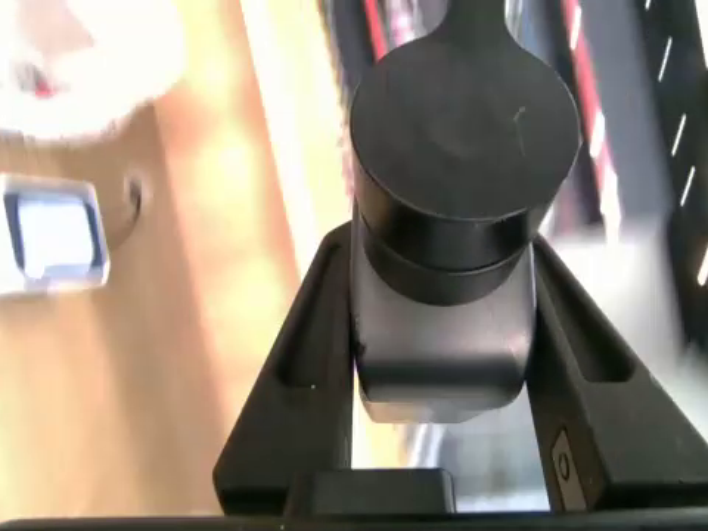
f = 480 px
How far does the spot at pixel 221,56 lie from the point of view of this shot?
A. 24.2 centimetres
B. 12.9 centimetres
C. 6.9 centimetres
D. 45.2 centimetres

D

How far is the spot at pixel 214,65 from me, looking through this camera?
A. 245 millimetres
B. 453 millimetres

B

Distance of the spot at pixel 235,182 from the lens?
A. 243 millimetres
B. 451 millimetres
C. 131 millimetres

B

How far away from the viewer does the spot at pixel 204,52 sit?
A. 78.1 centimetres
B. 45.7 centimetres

B

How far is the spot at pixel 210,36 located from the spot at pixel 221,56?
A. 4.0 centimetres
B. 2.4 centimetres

B

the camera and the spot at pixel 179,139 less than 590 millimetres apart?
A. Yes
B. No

A

